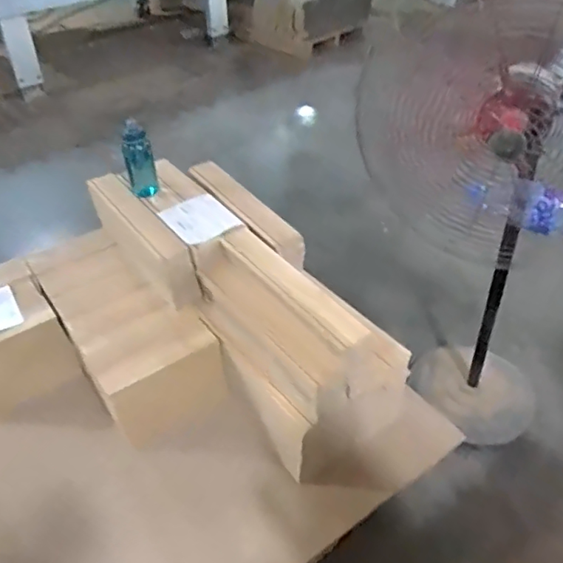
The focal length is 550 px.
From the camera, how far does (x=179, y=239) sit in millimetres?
1517

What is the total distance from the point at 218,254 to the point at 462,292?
897mm

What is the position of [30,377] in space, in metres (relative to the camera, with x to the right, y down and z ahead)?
(-0.662, 0.254, 1.447)

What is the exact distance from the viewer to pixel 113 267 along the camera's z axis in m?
1.84

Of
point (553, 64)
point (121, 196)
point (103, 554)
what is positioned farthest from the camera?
point (121, 196)

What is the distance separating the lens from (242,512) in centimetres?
133.8

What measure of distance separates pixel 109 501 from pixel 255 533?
0.38 m

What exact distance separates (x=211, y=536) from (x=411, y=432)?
0.60 meters

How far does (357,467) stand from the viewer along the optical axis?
4.772 feet

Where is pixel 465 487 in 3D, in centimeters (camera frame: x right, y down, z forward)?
(49.3, 55.1, 146.9)

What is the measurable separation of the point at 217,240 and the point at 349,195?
1.23 m

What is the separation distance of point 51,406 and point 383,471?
0.89 m

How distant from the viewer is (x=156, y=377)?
4.837ft

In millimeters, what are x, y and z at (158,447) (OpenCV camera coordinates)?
(-324, 437, 1446)

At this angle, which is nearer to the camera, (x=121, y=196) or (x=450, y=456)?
(x=450, y=456)

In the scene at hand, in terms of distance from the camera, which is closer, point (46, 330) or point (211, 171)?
point (46, 330)

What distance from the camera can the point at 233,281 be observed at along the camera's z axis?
5.007 feet

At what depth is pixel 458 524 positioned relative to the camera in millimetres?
1411

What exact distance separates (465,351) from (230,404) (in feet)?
2.87

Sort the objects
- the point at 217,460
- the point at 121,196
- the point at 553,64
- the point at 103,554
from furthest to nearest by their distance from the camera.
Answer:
the point at 121,196
the point at 217,460
the point at 103,554
the point at 553,64

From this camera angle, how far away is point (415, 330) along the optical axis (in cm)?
216.9

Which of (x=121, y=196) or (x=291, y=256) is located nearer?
(x=291, y=256)

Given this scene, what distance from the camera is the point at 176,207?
1648mm
